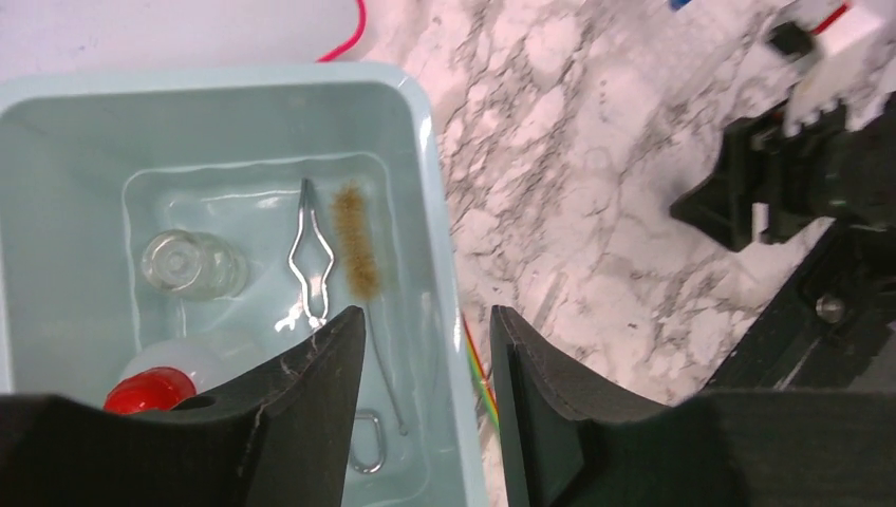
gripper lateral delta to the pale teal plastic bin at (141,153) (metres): left 0.183
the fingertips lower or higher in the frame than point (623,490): higher
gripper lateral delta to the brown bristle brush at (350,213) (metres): left 0.073
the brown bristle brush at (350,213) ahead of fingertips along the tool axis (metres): 0.184
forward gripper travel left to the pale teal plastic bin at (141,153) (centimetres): 14.9
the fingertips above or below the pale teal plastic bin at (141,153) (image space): below
